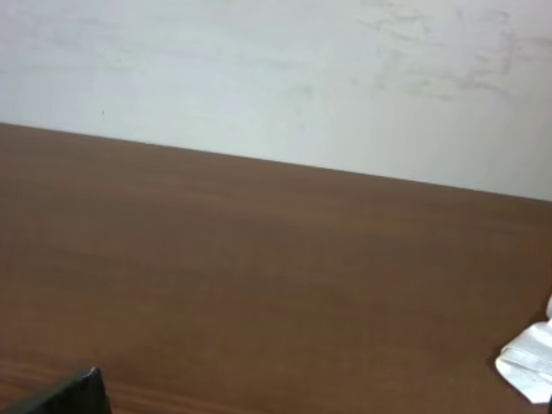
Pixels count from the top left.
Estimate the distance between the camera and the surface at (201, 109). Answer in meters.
0.625m
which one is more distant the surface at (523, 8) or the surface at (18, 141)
the surface at (18, 141)
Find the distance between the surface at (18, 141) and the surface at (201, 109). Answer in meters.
0.234m
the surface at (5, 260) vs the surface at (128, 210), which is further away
the surface at (128, 210)
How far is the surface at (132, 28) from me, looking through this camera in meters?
0.596m
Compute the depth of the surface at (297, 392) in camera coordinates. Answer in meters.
0.304m
